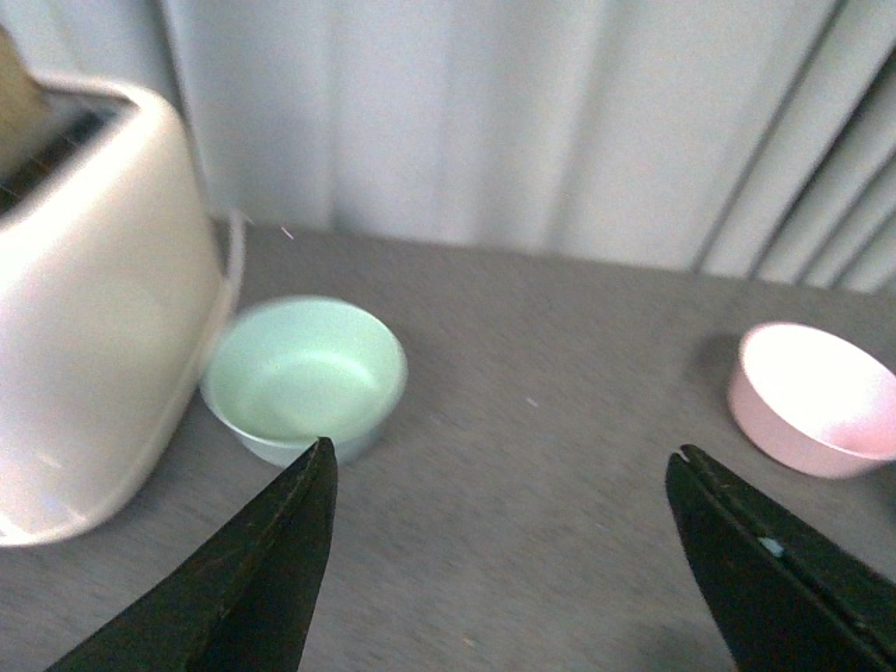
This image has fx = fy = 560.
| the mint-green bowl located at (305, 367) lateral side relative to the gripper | Left. |
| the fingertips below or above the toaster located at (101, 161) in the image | Below. |
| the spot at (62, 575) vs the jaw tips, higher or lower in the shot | Lower. |
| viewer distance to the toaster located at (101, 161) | 26.2 cm. |
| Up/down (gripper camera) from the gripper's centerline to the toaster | Up. |
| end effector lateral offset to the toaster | 17.2 cm left. |
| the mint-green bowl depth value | 39.9 cm. |
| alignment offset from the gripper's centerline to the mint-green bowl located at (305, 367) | 10.9 cm left, 14.5 cm down. |
